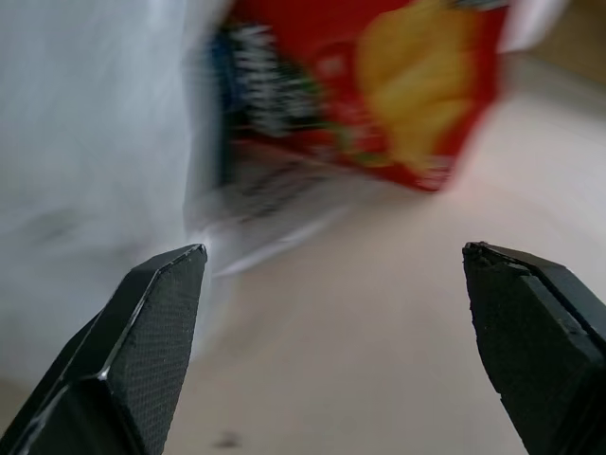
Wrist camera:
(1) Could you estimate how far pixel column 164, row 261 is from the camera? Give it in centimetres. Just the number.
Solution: 8.2
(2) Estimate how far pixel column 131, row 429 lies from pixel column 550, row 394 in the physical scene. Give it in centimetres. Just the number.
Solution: 7.3
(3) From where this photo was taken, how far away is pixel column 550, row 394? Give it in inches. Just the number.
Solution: 2.6
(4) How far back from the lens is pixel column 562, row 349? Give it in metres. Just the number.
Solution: 0.063
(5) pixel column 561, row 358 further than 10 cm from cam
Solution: No.
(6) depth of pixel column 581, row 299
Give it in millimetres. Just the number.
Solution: 65
